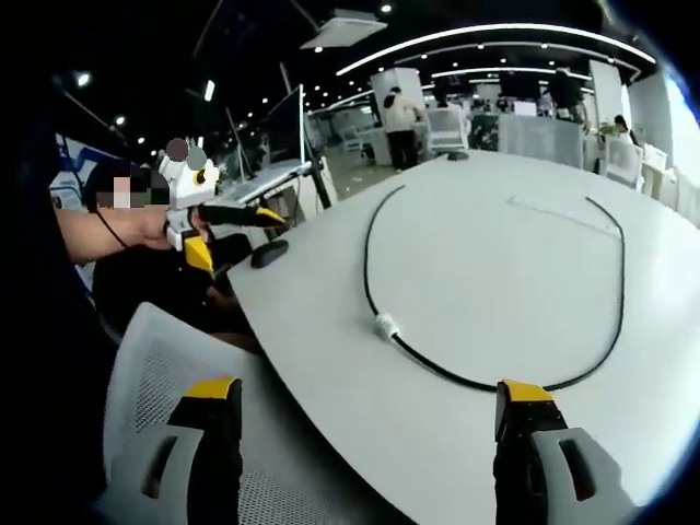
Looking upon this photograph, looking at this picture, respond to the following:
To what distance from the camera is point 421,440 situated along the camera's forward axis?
6.37 inches

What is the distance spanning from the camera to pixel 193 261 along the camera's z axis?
0.718 ft

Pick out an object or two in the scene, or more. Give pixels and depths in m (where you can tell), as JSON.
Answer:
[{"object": "mesh chair", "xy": [165, 383]}, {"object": "gland", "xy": [385, 324], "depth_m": 0.262}]

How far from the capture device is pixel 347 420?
19.5 cm

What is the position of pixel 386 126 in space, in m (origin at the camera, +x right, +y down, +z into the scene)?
(0.398, -2.238, 3.038)

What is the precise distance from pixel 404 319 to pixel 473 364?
105 mm

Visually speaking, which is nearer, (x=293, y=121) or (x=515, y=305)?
(x=515, y=305)

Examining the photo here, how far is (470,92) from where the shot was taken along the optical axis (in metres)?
2.458

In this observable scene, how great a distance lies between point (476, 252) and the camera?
1.145 feet

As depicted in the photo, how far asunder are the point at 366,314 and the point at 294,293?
0.475 ft

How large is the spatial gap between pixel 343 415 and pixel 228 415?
164mm

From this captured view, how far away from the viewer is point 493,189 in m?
0.532

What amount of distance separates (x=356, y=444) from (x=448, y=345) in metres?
0.144

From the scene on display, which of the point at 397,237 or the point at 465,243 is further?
the point at 397,237

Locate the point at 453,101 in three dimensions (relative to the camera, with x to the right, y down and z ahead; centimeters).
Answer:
(140.3, -259.0, 259.5)

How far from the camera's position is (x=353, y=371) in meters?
0.241

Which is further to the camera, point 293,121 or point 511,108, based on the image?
point 511,108

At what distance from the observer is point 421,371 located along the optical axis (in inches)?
8.67
